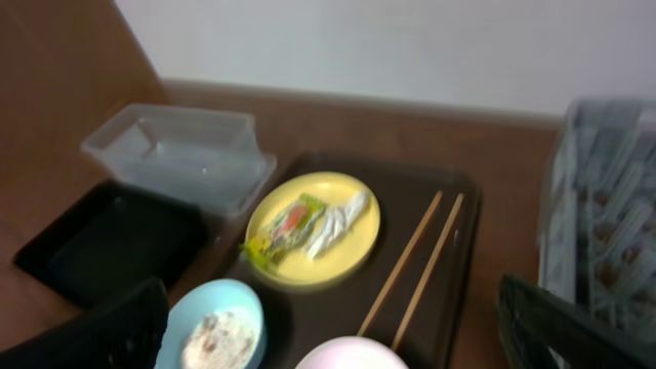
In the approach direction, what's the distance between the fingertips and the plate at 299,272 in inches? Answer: About 10.4 in
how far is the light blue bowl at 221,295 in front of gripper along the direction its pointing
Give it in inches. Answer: About 9.3 in
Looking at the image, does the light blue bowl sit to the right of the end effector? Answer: Nope
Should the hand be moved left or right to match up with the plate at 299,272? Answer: Left
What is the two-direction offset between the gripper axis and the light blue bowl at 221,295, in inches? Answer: 5.0 in to the left, then 8.6 in down
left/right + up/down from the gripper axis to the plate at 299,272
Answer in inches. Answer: 1.3 in to the left, then 8.1 in down
